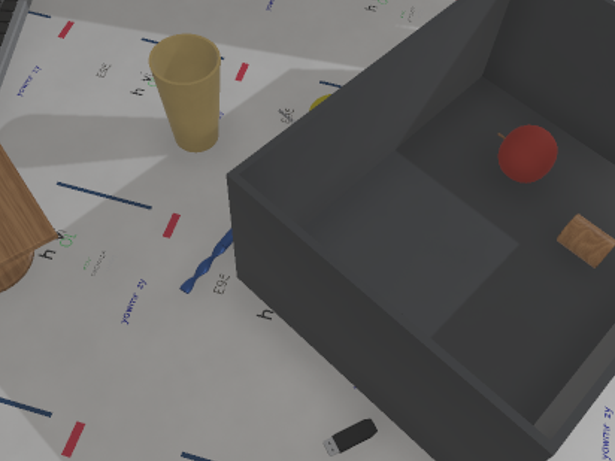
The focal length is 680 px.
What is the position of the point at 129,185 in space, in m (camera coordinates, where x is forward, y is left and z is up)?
(0.714, 0.187, 0.047)

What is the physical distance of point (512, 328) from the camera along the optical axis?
642 mm

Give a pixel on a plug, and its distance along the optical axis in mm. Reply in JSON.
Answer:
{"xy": [350, 437], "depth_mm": 576}

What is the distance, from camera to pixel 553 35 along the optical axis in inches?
27.83

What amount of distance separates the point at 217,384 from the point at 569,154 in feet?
1.515

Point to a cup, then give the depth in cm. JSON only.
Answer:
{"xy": [188, 99], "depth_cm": 65.7}

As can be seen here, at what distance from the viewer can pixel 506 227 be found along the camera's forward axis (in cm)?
70.2

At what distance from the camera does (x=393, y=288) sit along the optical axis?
66.0 cm

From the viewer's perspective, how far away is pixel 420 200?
28.17 inches

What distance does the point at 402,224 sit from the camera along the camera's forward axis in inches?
27.52

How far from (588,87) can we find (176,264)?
0.467m

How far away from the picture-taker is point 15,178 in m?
0.614

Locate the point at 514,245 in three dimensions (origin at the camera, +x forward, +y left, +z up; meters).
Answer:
(0.691, -0.212, -0.016)

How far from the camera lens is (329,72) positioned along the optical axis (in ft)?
2.662
